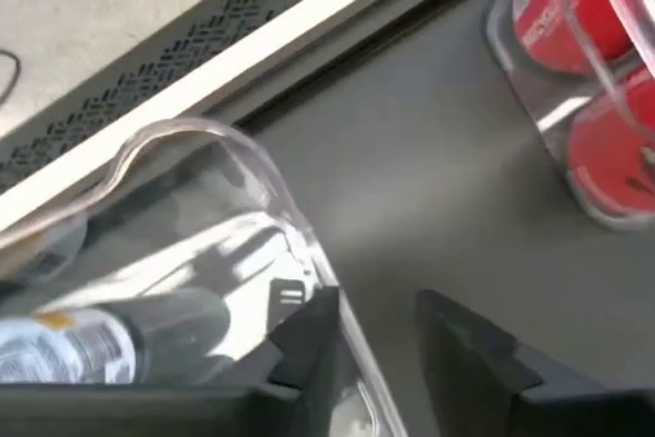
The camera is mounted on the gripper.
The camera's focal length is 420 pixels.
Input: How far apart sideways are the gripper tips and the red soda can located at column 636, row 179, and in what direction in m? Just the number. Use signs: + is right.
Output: +0.111
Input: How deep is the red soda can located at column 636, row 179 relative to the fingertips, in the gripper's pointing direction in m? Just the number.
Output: 0.071
